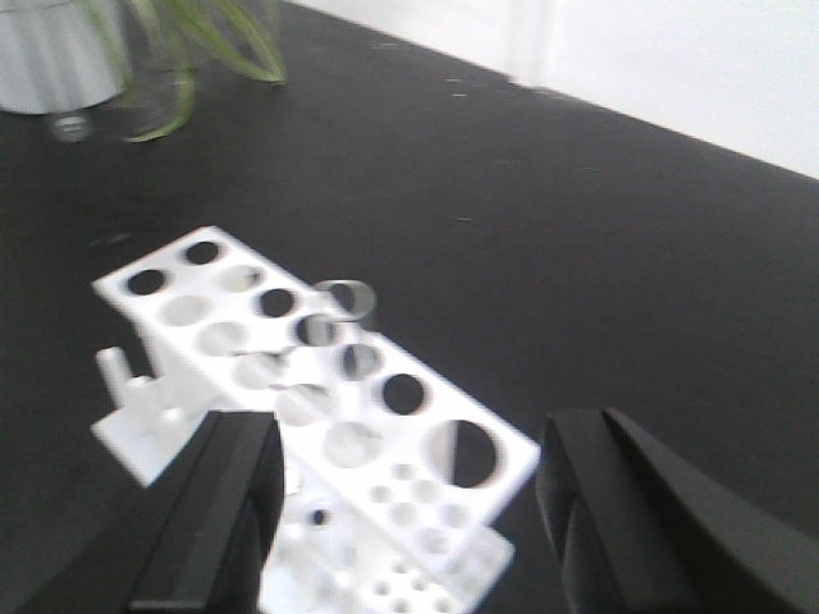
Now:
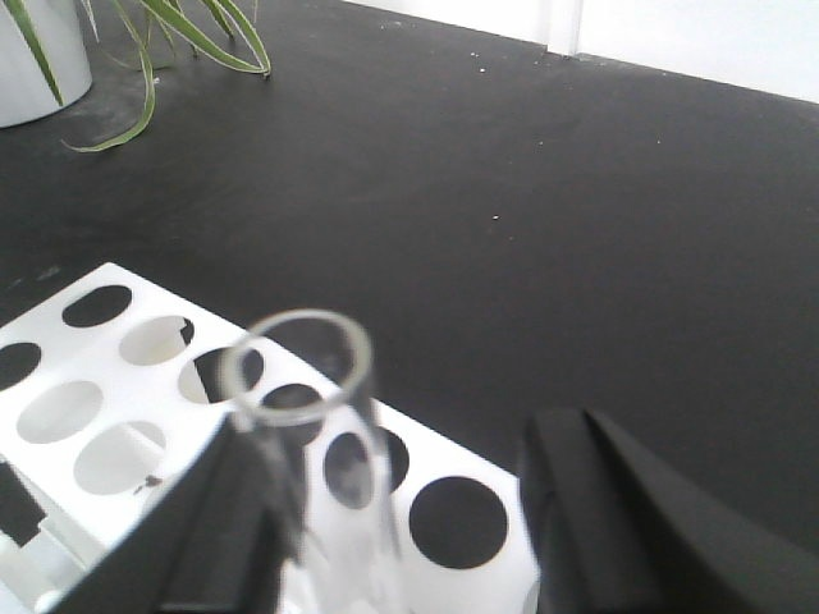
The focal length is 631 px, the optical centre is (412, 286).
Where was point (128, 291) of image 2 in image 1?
[217, 246]
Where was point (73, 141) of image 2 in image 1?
[118, 131]
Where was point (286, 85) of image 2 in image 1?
[295, 94]
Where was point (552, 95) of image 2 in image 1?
[512, 121]
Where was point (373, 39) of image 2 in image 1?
[369, 59]
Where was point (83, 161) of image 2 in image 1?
[130, 150]
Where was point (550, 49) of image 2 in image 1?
[514, 80]
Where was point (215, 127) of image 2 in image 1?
[237, 127]
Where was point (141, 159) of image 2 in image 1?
[178, 150]
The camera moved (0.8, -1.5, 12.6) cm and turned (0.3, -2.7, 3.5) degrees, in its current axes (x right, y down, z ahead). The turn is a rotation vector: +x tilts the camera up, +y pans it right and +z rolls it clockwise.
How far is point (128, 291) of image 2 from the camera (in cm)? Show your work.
Match in image 1: (217, 246)
Lens distortion: small
Without the rotation = (217, 246) rotated by (-0.3, 2.7, -3.5) degrees = (247, 261)
Disparity in x = 247 − 128 = 119 px
Pixels from centre = 247 − 412 = -165 px
Depth = (focal length × move right − pixels from centre × move ahead) / disparity = (631 × 0.8 − (-165) × 12.6) / 119 = (504.8 − (-2079)) / 119 = 2583.8 / 119 = 21.7 cm
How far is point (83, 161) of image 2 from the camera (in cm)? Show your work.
Match in image 1: (130, 150)
Lens distortion: small
Without the rotation = (130, 150) rotated by (-0.3, 2.7, -3.5) degrees = (158, 172)
Disparity in x = 158 − 83 = 75 px
Pixels from centre = 158 − 412 = -254 px
Depth = (focal length × move right − pixels from centre × move ahead) / disparity = (631 × 0.8 − (-254) × 12.6) / 75 = (504.8 − (-3200.4)) / 75 = 3705.2 / 75 = 49.4 cm
